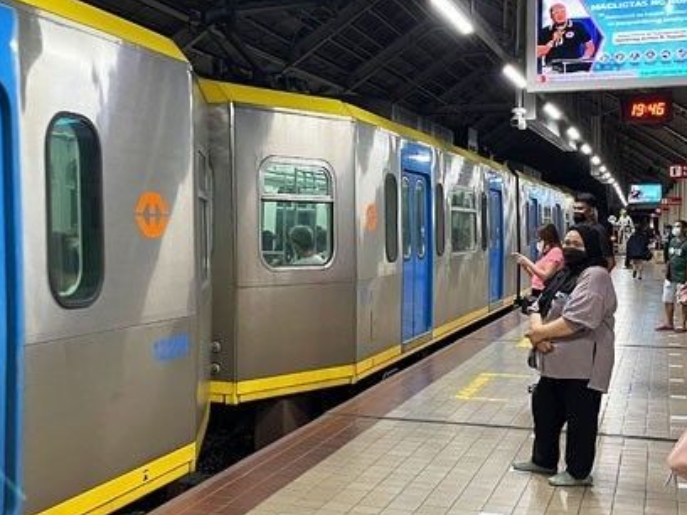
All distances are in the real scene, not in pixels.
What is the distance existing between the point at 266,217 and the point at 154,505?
2.79m

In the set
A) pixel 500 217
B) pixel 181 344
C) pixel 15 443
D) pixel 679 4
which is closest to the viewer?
pixel 15 443

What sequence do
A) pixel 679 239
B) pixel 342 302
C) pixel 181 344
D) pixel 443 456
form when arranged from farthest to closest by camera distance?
pixel 679 239
pixel 342 302
pixel 443 456
pixel 181 344

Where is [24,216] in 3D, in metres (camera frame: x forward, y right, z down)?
(4.27, -1.37, -0.18)

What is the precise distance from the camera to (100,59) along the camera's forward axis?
497 centimetres

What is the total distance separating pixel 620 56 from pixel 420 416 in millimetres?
5614

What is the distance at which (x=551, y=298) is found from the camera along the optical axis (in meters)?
6.95

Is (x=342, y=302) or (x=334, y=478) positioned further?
(x=342, y=302)

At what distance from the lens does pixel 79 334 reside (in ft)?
15.6

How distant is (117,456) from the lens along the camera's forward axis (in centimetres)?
520

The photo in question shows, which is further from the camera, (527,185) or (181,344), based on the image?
(527,185)

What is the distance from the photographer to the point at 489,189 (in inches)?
690

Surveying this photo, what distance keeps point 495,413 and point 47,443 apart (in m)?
5.47

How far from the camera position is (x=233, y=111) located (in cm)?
808

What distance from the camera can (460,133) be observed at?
99.8ft

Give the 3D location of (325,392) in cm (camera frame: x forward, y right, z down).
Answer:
(972, -17, 129)

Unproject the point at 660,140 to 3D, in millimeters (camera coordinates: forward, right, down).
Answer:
(42339, 12407, -4587)

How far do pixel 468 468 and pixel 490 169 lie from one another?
11.0 m

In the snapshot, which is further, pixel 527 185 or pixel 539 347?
pixel 527 185

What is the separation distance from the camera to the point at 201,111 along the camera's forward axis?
24.0 ft

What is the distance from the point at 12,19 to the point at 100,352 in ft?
5.47

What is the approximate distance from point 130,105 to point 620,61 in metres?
8.40

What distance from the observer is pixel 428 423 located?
28.6 ft
